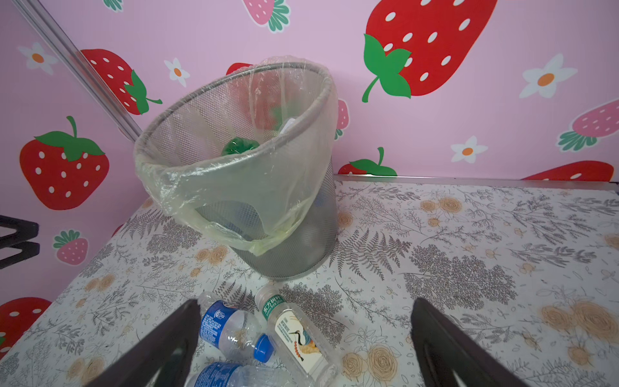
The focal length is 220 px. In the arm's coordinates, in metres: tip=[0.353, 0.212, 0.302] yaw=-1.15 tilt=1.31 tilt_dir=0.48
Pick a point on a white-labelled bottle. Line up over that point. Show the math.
White-labelled bottle: pixel (308, 355)
Where the gripper would land: below the picture
Error right in the picture ≈ -0.043 m
Error up in the picture ≈ 0.034 m
Picture right, in the arm's axes = (cos(yaw), sin(yaw)) = (cos(-1.15), sin(-1.15)) = (0.408, -0.913)
Picture up, in the arm's axes = (-sin(yaw), cos(yaw)) = (0.913, 0.408)
Move = error right × picture right + error up × picture up = -0.043 × (0.408, -0.913) + 0.034 × (0.913, 0.408) = (0.013, 0.053) m
New position = tip + move = (0.353, 0.212) + (0.013, 0.053) = (0.366, 0.265) m
Distance to move = √(0.013² + 0.053²) = 0.055 m
Lined up before moving (within 0.02 m)? 0.055 ≥ 0.02, so no
